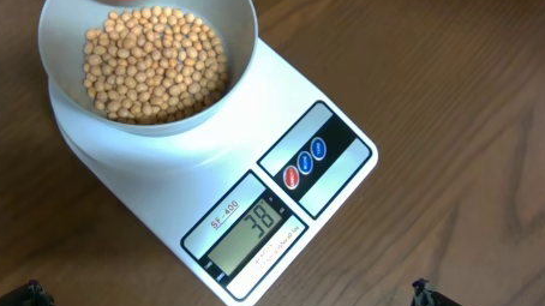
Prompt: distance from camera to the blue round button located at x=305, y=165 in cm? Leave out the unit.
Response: 27.2

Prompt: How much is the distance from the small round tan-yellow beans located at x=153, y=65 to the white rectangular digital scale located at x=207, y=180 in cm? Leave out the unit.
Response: 8.1

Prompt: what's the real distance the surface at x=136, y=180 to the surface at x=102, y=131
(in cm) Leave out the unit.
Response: 3.8

